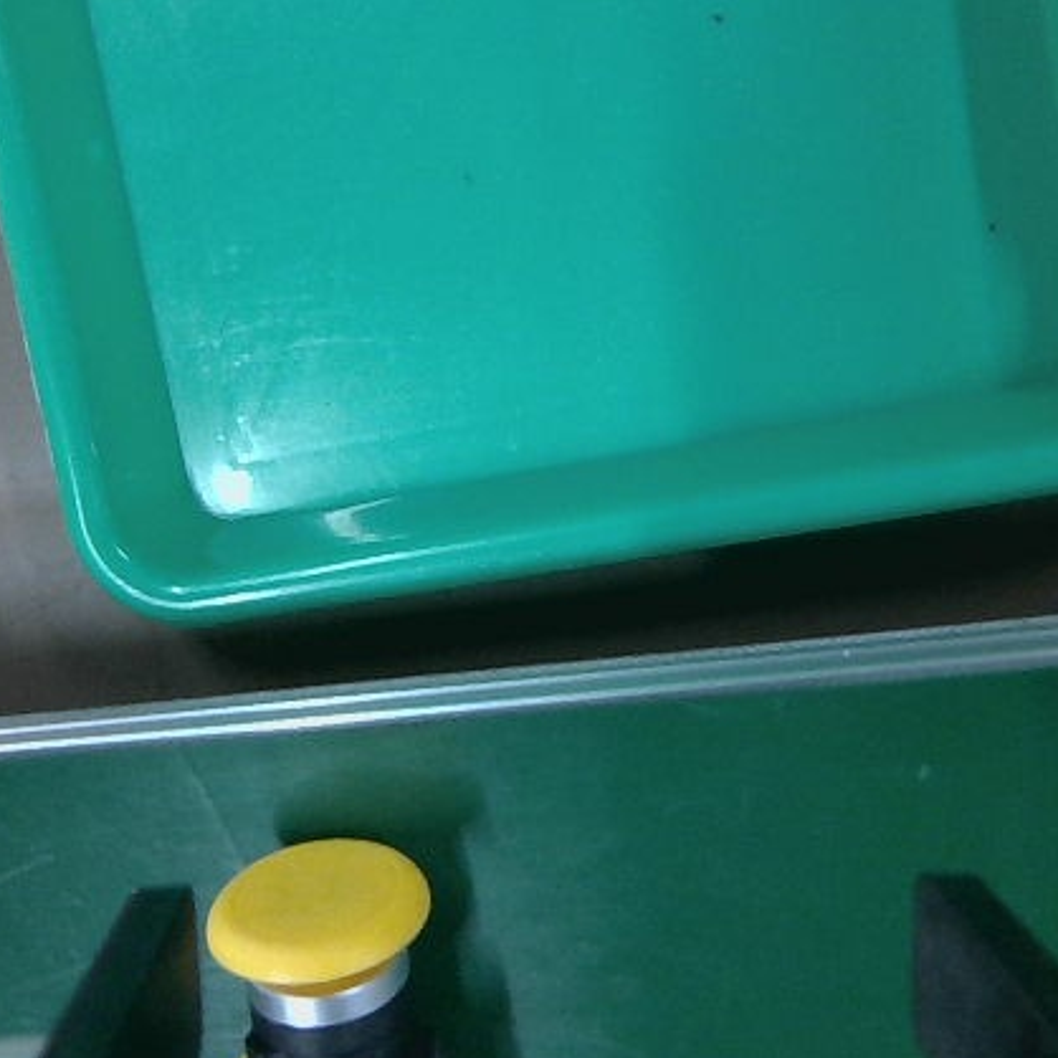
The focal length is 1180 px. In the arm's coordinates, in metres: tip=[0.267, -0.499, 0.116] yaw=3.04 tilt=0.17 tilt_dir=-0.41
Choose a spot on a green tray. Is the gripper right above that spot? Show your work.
Green tray: at (487, 229)
Where the gripper would land: (577, 780)
Offset right in the image: about -0.023 m
Offset up in the image: about 0.110 m
Image right, in the arm's axes = (cos(yaw), sin(yaw)) = (cos(3.04), sin(3.04)) = (-0.995, 0.101)
Image up, in the arm's axes = (-sin(yaw), cos(yaw)) = (-0.101, -0.995)
Move = offset right * image right + offset up * image up = -0.023 * (-0.995, 0.101) + 0.110 * (-0.101, -0.995) = (0.012, -0.112) m
New position = tip + move = (0.267, -0.499) + (0.012, -0.112) = (0.279, -0.611) m
Distance to move = sqrt(0.012^2 + (-0.112)^2) = 0.113 m
Lined up (within 0.02 m)? 0.113 >= 0.02, so no
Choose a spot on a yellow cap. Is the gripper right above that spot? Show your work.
Yellow cap: at (317, 914)
Where the gripper would land: (577, 780)
Offset right in the image: about -0.046 m
Offset up in the image: about -0.021 m
Image right, in the arm's axes = (cos(yaw), sin(yaw)) = (cos(3.04), sin(3.04)) = (-0.995, 0.101)
Image up, in the arm's axes = (-sin(yaw), cos(yaw)) = (-0.101, -0.995)
Move = offset right * image right + offset up * image up = -0.046 * (-0.995, 0.101) + (-0.021) * (-0.101, -0.995) = (0.048, 0.016) m
New position = tip + move = (0.267, -0.499) + (0.048, 0.016) = (0.315, -0.483) m
Distance to move = sqrt(0.048^2 + 0.016^2) = 0.051 m
Lined up (within 0.02 m)? 0.051 >= 0.02, so no
